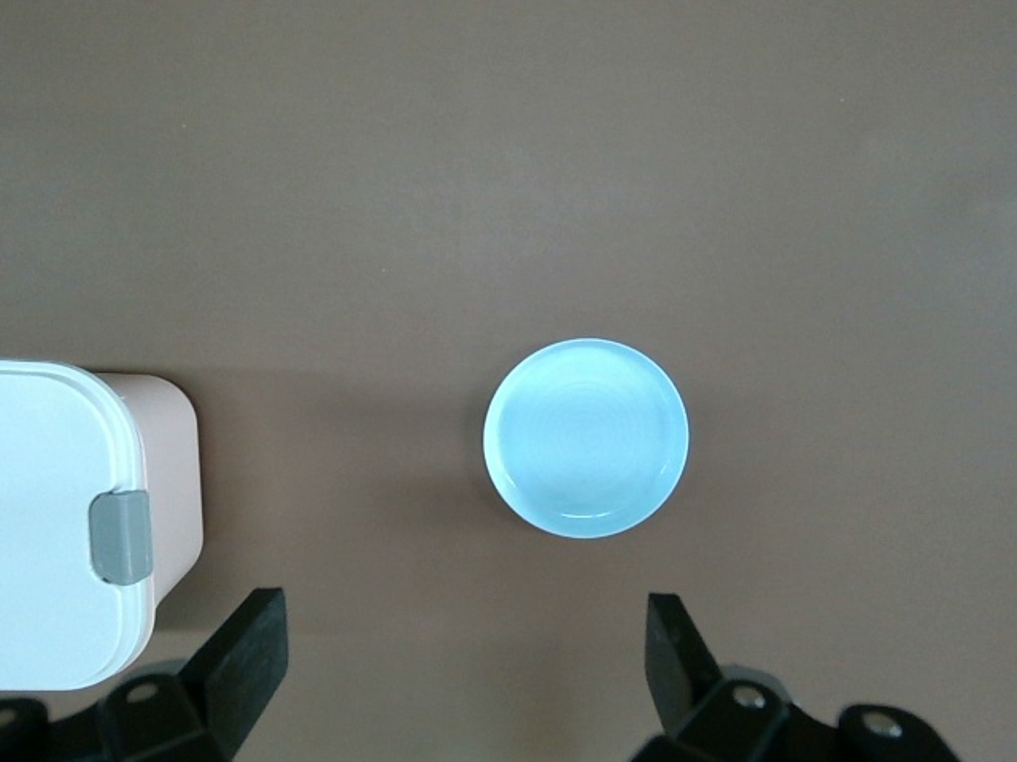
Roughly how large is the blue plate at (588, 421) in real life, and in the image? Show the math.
True span ≈ 18.6 cm
Edges: (483, 438), (687, 438)
Span in the image = 687 − 483 = 204 px
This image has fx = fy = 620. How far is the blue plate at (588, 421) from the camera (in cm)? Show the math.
Distance = focal length × true span / span in the image = 620 × 18.6 / 204 = 56.5 cm
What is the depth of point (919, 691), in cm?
60.7
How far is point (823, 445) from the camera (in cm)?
57.6
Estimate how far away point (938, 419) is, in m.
0.573
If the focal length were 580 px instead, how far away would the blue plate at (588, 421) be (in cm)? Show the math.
Distance = focal length × true span / span in the image = 580 × 18.6 / 204 = 52.9 cm
